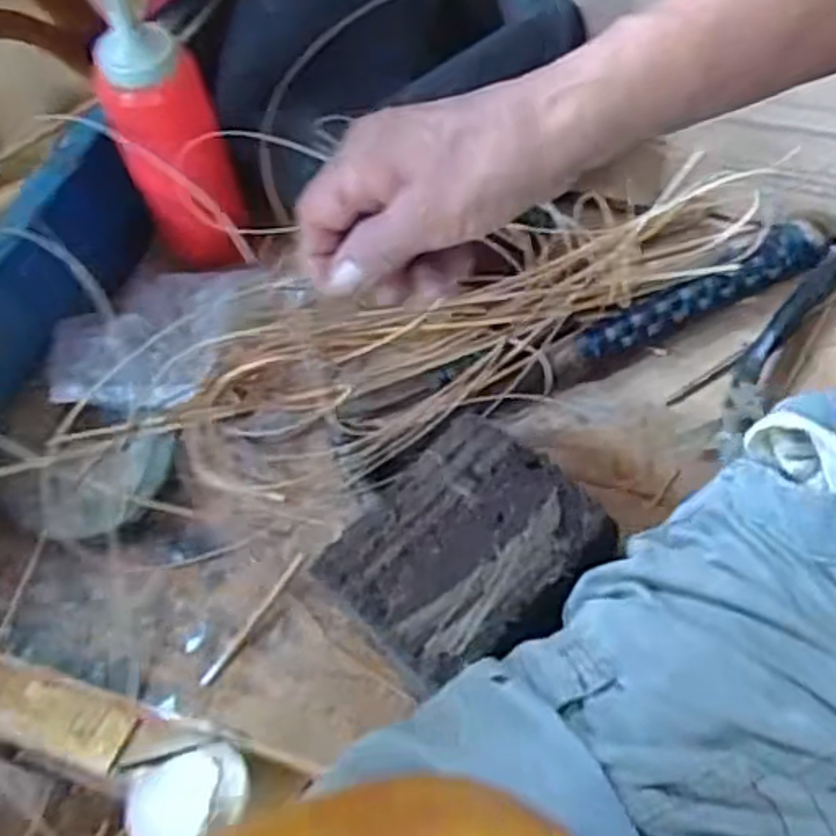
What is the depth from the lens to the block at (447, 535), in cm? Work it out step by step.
Edges: (557, 468), (380, 645)
True size parallel to the image plane ≈ 11.5 cm
Apparent size = √((557 - 380)² + (645 - 468)²) = 250 px
Focal length ≈ 910 px
Depth = focal length · true size / apparent size = 910 · 11.5 / 250 = 41.9 cm
